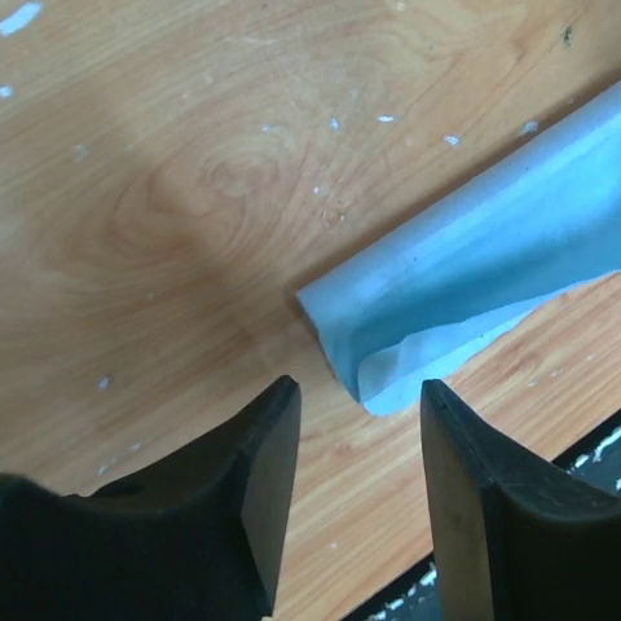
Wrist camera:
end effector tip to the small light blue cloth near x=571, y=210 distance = 9.0 centimeters
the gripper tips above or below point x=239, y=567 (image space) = above
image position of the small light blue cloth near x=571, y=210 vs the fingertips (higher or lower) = higher
